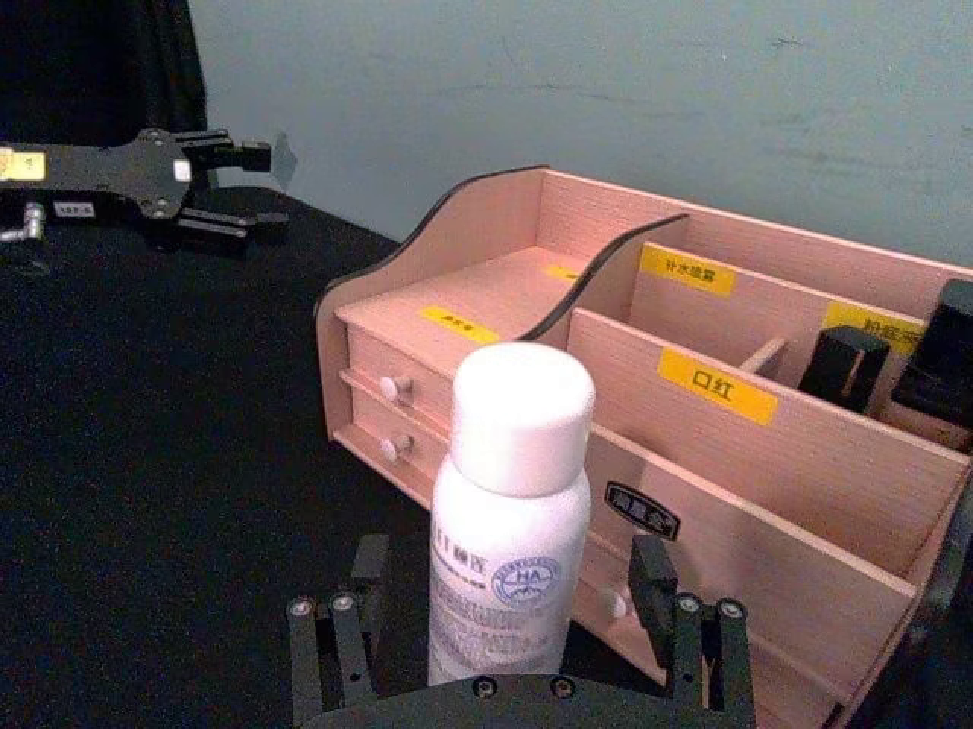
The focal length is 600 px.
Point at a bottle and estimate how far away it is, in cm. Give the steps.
Pixel: (511, 494)
Endpoints: (433, 511), (589, 516)
Size in pixels = √((589 - 433)² + (516 - 511)²) = 156 px
Physical size ≈ 4.1 cm
Depth = focal length · physical size / size in pixels = 600 · 4.1 / 156 = 15.8 cm
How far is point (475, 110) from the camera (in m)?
0.541
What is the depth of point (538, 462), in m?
0.140
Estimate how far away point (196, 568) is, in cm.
26.9
